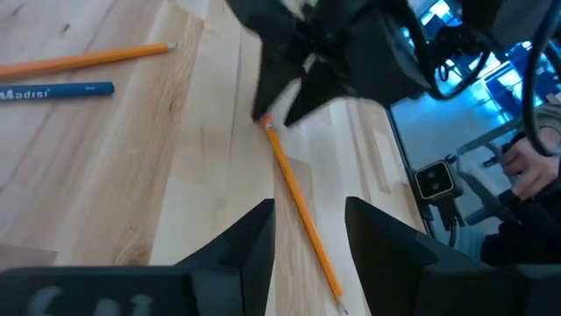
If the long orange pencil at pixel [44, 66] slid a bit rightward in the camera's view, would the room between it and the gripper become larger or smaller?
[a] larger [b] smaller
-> [b]
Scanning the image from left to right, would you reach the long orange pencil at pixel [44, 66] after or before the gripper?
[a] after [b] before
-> [b]
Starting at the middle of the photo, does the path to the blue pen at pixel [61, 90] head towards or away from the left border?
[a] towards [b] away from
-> [a]
